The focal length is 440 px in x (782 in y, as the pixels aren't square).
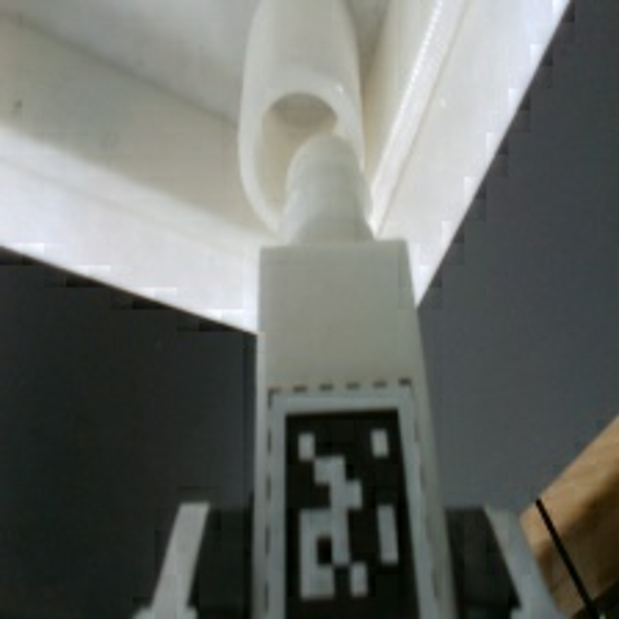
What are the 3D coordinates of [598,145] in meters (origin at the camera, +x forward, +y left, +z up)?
(0.150, -0.097, 0.031)

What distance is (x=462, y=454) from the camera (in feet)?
0.801

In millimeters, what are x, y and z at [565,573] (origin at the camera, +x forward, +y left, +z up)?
(1952, -1120, -675)

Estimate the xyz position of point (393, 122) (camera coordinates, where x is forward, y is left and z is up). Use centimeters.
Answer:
(10.9, -2.0, 2.5)

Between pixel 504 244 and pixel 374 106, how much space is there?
0.255ft

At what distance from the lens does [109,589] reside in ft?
1.091

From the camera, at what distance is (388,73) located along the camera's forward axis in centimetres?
11.5

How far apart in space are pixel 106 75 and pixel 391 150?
0.083 metres

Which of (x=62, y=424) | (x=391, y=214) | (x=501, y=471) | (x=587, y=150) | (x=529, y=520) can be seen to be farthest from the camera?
(x=529, y=520)

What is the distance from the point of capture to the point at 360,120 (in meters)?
0.110

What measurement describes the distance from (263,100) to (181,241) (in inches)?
1.49

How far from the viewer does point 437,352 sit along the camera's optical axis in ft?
0.661

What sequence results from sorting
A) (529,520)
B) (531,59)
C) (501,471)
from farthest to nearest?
(529,520)
(501,471)
(531,59)

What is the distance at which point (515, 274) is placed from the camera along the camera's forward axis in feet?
0.586

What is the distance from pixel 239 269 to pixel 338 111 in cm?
4.4

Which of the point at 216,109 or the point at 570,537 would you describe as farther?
the point at 570,537

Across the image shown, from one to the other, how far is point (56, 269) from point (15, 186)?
0.063m

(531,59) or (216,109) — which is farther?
(216,109)

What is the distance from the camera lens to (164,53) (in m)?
0.128

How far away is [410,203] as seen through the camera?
12.0 cm

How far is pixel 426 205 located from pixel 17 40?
116 millimetres

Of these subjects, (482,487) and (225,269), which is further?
(482,487)

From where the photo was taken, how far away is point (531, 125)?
146 mm
